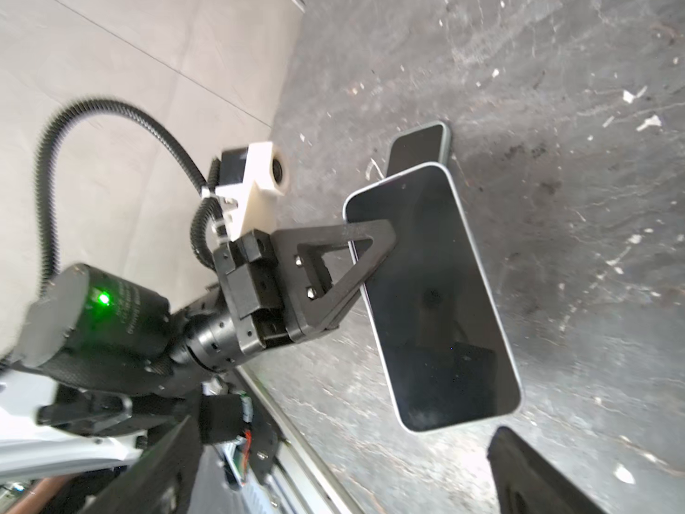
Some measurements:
What's the distance from my viewpoint to the spot at (322, 234)?
Answer: Approx. 203 mm
distance from camera to the spot at (485, 291)?
Answer: Approx. 183 mm
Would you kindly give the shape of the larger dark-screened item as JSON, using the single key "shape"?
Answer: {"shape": "rectangle with rounded corners"}
Find the distance between the spot at (207, 316) and the camera.
Answer: Approx. 210 mm
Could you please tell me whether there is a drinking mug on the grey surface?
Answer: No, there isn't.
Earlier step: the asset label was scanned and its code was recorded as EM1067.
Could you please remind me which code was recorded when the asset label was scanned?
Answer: EM1067
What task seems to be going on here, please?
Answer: A robot arm seems to be reaching its gripper towards a phone, perhaps to pick it up or move it.
Is the spot at (42, 34) less than 320 mm out from the lens?
Answer: Nope
